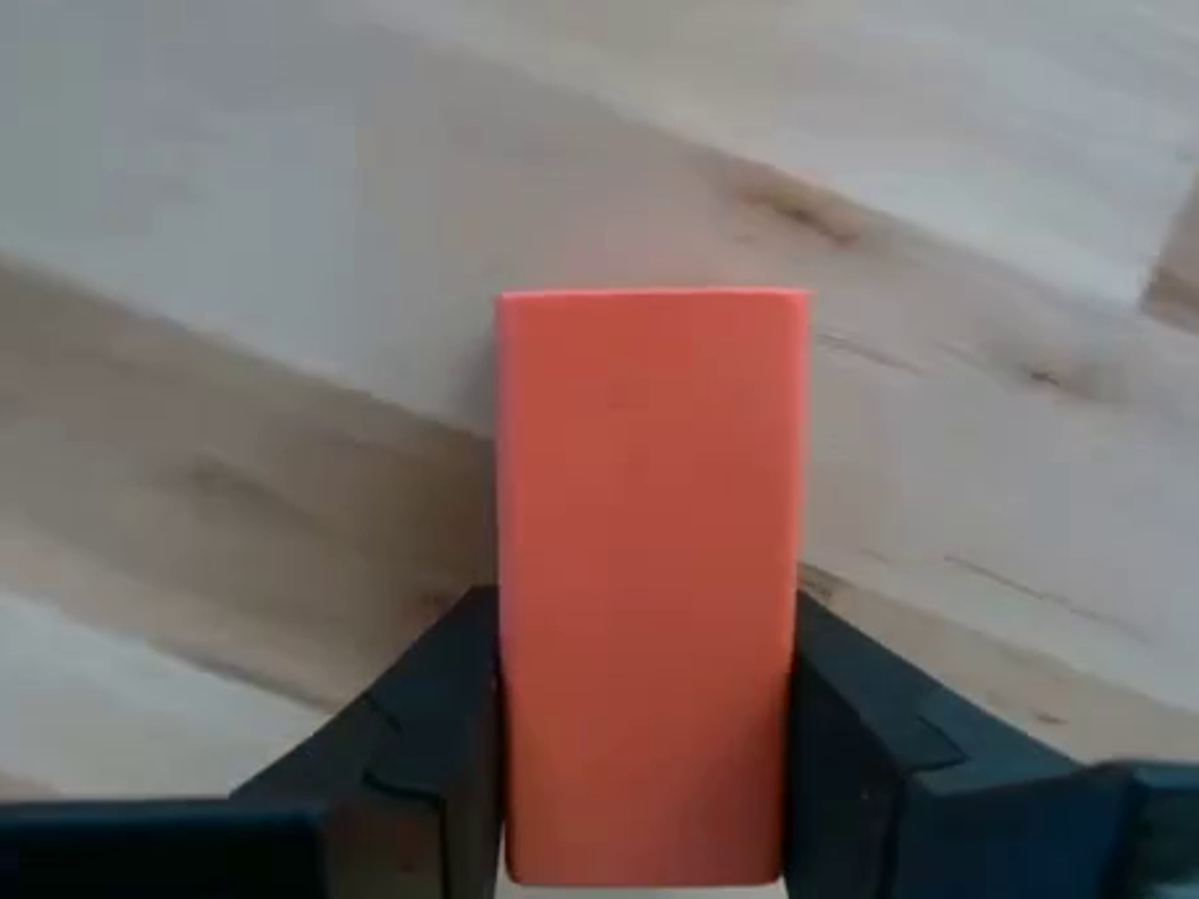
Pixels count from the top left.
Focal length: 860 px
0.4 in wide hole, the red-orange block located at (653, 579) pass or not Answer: No
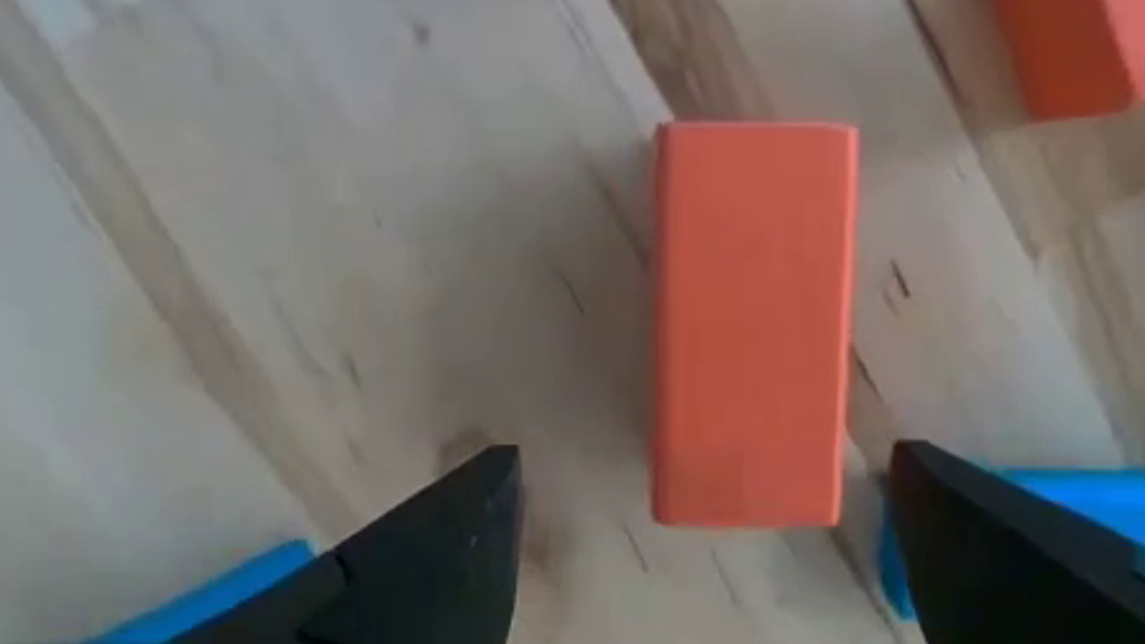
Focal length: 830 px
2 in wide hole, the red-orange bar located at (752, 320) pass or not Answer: Yes
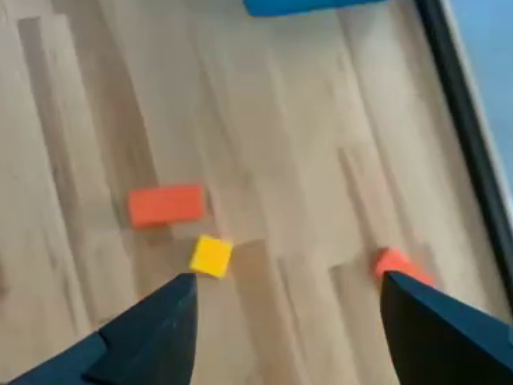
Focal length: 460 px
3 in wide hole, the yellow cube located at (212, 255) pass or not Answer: Yes
